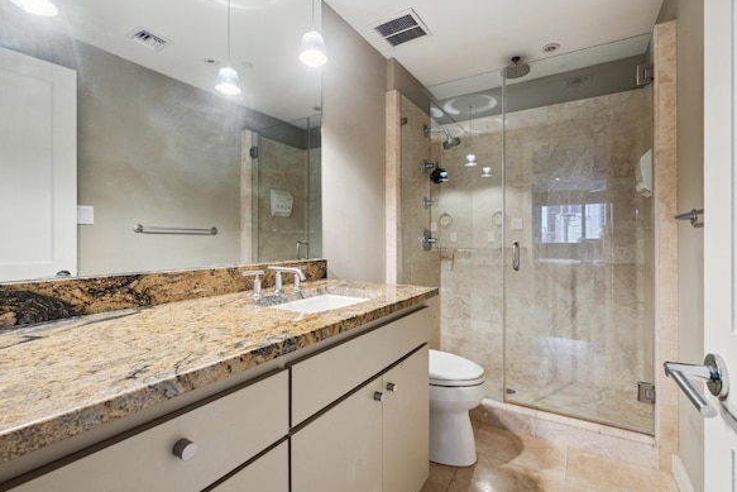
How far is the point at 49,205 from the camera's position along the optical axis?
3.35 feet

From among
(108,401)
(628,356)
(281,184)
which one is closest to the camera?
(108,401)

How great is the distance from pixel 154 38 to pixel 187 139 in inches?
14.2

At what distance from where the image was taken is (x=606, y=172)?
2.48m

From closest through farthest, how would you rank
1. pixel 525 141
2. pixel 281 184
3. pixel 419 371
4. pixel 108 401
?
1. pixel 108 401
2. pixel 419 371
3. pixel 281 184
4. pixel 525 141

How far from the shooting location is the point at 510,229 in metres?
2.84

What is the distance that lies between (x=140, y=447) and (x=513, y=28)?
2.53 meters

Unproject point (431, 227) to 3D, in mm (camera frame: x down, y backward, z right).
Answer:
(-165, -3000, 553)

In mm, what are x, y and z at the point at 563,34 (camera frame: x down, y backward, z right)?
(-1303, -2106, 1204)

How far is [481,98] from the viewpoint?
281 cm

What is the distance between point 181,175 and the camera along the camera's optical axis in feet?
4.43

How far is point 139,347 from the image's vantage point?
28.7 inches

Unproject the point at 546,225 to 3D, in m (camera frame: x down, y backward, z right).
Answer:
(-0.16, -2.74, 1.43)

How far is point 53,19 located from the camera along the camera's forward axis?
41.0 inches

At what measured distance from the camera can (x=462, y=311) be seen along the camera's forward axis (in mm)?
3132

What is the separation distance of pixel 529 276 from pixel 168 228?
2596mm

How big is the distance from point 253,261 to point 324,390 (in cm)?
85

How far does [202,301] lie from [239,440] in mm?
687

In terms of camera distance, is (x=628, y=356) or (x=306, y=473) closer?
(x=306, y=473)

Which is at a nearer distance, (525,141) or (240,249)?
(240,249)

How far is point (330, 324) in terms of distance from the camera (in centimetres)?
91

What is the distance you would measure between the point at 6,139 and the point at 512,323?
3.04 metres

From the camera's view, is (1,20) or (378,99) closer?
(1,20)
